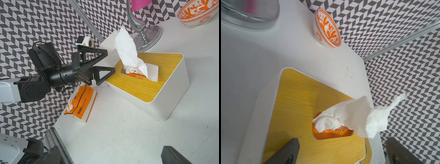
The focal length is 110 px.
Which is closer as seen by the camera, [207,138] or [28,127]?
[207,138]

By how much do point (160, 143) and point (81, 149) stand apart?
271 mm

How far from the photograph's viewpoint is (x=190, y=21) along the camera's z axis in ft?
1.242

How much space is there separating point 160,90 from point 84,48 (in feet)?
0.668

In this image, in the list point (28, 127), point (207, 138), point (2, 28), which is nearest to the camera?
point (207, 138)

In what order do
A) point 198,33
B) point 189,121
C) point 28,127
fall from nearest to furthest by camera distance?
point 189,121 → point 198,33 → point 28,127

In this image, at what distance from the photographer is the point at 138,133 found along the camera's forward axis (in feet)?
0.944

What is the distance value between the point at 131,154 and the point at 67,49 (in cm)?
69.4

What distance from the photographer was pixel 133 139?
0.289m

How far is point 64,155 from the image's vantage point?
408mm

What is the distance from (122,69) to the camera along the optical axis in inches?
13.69

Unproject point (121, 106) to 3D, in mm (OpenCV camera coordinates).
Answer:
(43, 83, 378)

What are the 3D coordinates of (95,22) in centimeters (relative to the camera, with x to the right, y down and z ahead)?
(-10.8, -40.9, 81.5)

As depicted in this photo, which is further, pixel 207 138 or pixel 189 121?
pixel 189 121

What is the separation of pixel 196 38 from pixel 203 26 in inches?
1.99

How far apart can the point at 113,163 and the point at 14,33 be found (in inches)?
28.61

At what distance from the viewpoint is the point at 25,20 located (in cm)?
57.4

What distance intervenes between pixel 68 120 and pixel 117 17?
0.632 m

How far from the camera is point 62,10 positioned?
27.66 inches

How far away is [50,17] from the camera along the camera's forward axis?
26.01 inches

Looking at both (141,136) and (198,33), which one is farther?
(198,33)

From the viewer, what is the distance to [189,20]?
37.5 cm

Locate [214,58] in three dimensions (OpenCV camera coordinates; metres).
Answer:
(0.261, -0.055, 0.290)
